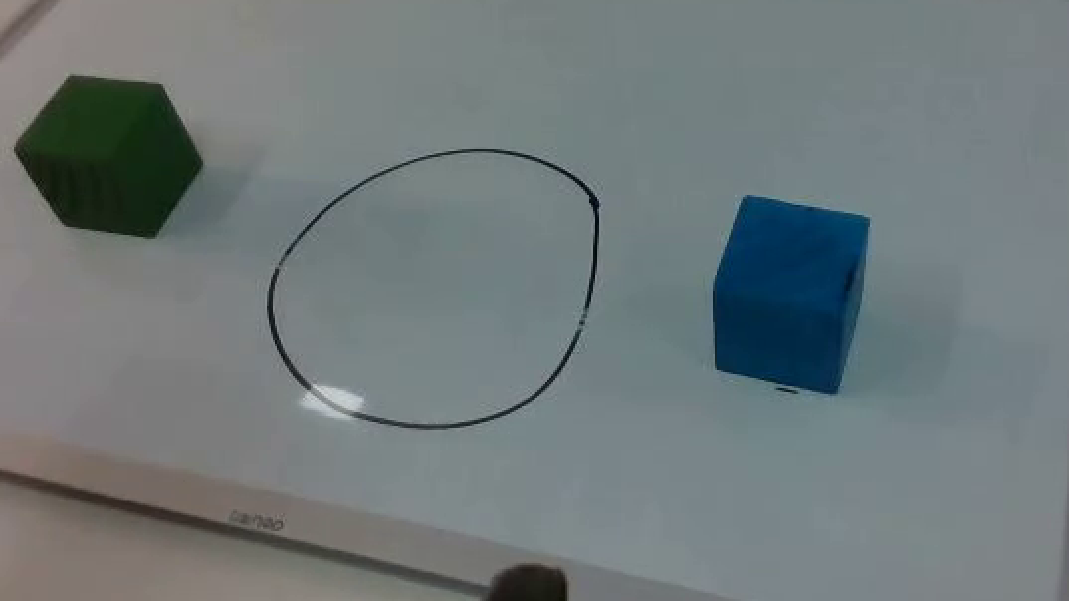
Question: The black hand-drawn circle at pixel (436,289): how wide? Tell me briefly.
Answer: 13.9 centimeters or so.

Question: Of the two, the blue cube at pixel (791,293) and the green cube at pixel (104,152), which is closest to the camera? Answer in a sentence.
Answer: The blue cube is in front.

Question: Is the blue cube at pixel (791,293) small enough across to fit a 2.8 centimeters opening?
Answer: No

